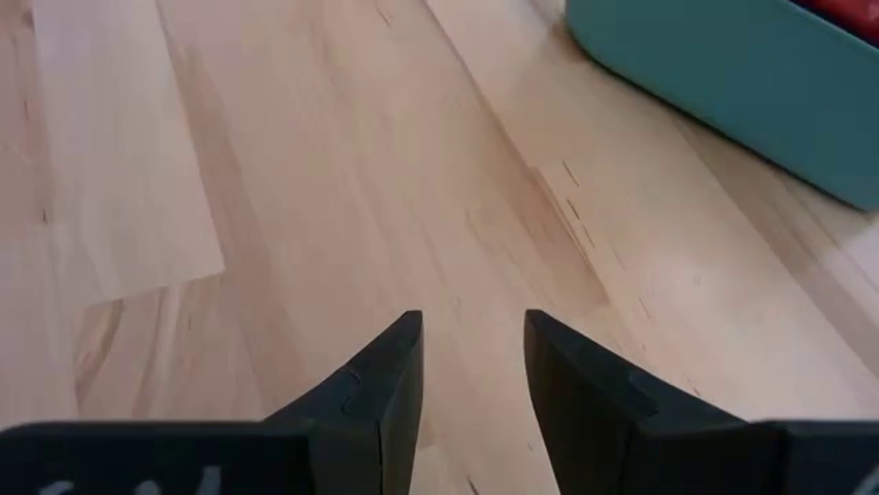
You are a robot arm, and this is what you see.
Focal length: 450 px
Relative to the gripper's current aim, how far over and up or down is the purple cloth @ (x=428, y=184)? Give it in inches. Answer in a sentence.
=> I can't spot any purple cloth.
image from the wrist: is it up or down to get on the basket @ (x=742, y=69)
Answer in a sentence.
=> For pointing at the basket @ (x=742, y=69), the required shift in the wrist image is up.
